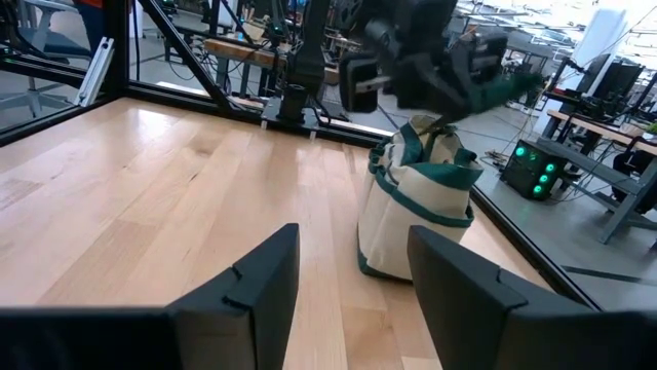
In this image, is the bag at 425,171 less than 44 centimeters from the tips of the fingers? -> yes
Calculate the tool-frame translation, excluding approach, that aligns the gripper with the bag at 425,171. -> right: 7.8 centimeters, down: 3.8 centimeters
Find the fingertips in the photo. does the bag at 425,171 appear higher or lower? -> higher
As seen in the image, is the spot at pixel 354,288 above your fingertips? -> no
